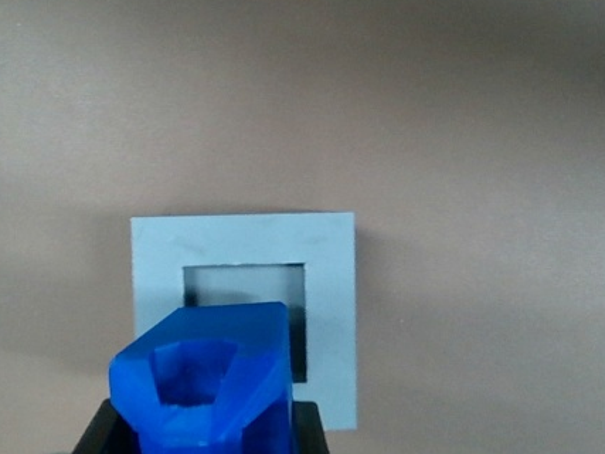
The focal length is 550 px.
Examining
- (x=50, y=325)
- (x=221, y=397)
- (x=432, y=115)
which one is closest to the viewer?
(x=221, y=397)

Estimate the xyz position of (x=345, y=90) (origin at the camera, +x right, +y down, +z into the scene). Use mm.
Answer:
(23, -75, 304)

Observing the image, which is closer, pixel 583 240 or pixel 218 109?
pixel 218 109

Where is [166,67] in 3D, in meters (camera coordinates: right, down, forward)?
(-0.074, -0.087, 0.291)

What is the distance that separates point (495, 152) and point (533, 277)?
2.90 inches

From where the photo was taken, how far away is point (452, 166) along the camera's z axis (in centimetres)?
31.3

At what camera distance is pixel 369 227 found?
30.7 cm

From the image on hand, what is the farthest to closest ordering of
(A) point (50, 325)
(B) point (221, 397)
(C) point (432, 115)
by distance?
1. (C) point (432, 115)
2. (A) point (50, 325)
3. (B) point (221, 397)

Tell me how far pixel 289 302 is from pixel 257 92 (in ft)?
0.413

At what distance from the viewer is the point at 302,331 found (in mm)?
228

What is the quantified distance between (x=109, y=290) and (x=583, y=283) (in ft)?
0.872

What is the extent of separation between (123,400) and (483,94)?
10.28 inches

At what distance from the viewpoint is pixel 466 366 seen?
0.316 m

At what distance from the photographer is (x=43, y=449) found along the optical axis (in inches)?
11.30

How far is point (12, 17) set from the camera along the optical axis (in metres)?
0.279

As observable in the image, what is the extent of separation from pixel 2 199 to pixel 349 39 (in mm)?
209

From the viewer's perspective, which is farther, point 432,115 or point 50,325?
point 432,115

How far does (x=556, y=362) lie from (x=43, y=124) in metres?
0.316

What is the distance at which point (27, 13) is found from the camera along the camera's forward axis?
28.0 cm

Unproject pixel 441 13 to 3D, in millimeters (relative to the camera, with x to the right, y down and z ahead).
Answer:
(76, -118, 310)

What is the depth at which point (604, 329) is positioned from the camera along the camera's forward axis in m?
0.326

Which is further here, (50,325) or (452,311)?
(452,311)

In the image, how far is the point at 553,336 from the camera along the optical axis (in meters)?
0.322
